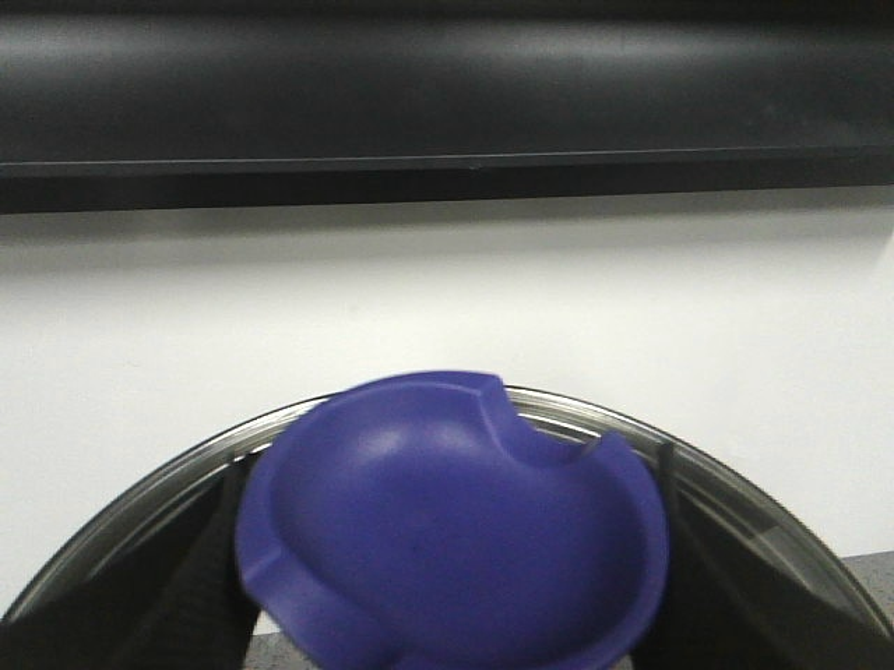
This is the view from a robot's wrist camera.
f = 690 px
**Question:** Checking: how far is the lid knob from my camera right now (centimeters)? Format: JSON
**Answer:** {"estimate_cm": 10.3}

